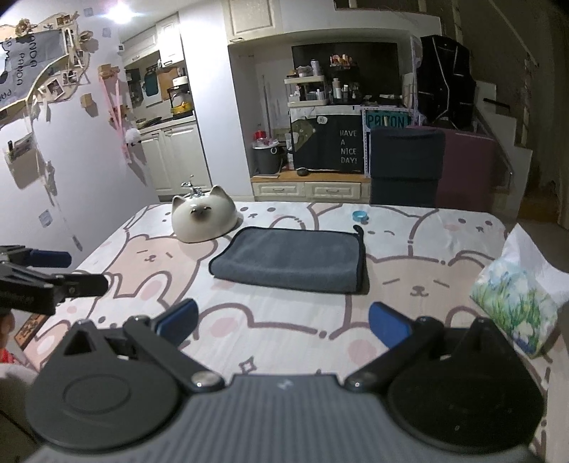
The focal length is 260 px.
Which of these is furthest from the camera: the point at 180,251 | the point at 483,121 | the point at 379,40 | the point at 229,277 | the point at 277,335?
the point at 379,40

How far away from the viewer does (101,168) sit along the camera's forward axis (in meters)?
0.971

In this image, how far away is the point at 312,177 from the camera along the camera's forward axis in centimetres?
228.8

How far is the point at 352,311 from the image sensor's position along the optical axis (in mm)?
423

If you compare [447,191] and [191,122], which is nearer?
[447,191]

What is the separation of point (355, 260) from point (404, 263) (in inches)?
4.21

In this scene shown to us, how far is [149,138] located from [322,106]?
183.4cm

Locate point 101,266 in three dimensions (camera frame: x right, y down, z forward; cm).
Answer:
(-51.9, 6.9, 61.9)

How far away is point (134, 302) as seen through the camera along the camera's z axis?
49.5 cm

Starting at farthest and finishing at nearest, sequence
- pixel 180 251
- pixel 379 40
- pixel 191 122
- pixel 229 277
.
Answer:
1. pixel 191 122
2. pixel 379 40
3. pixel 180 251
4. pixel 229 277

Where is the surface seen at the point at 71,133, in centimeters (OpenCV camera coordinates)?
(-90.5, -46.4, 77.6)

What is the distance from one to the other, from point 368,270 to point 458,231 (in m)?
0.286

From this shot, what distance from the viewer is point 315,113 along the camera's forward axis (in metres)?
2.004

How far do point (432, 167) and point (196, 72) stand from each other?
2048 mm

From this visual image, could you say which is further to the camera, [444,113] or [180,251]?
[444,113]

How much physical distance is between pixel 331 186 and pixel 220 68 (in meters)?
1.429

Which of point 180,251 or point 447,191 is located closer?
point 180,251

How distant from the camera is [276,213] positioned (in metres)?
0.729

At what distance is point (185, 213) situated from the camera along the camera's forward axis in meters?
0.625

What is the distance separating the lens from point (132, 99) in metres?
2.672

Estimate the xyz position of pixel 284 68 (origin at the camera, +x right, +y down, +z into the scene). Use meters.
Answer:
(-0.003, -1.651, 2.135)

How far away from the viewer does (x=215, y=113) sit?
210.6 centimetres

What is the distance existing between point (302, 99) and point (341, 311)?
204.3cm
